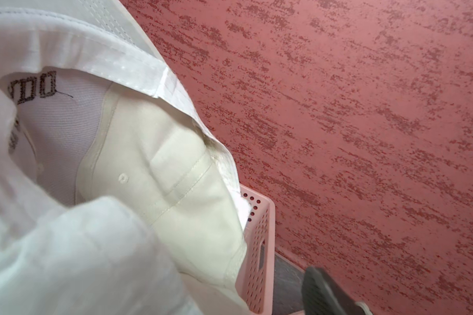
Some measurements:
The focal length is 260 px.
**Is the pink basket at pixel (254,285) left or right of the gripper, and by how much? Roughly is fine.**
Probably 2 inches right.

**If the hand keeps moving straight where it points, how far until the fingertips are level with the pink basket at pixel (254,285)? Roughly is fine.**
8 inches from the fingertips.

